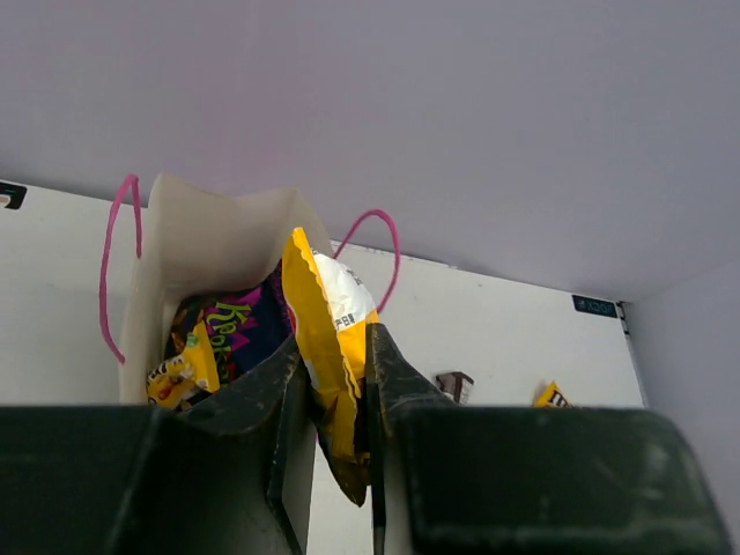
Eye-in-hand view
Input: Checking: how far is the bag near 197,249 from my camera right now? [inches]
Output: 16.7 in
Input: Checking: how far is the surface at 264,104 from my camera right now? [inches]
Output: 18.3 in
Input: Checking: how far is the yellow-white packet near 326,347 from my camera right now? [inches]
Output: 4.5 in
Input: Checking: how far is the surface at 130,68 from my camera right now? [inches]
Output: 16.8 in
Input: Checking: how far is the surface at 544,417 from my camera right now? [inches]
Output: 1.4 in
Input: Checking: how far is the yellow packet near 174,372 from my camera right now? [inches]
Output: 16.4 in
Input: which one closer to camera, the surface at 472,398 or the surface at 424,148?
Output: the surface at 472,398
Input: Depth reading at the blue-purple pack near 249,330? [inches]
Output: 17.7 in
